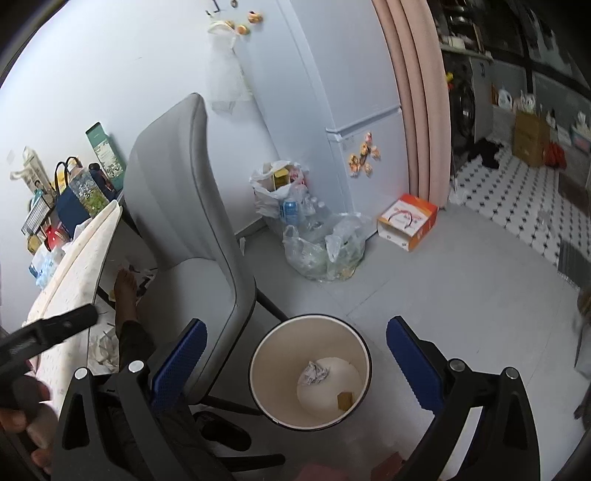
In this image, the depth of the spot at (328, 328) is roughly 0.474 m.
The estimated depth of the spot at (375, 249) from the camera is 1.060 m.
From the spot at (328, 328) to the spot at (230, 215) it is 1.018 m.
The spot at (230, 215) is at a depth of 1.297 m.
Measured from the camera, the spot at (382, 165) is 0.899 m away.
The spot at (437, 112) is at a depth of 0.673 m.
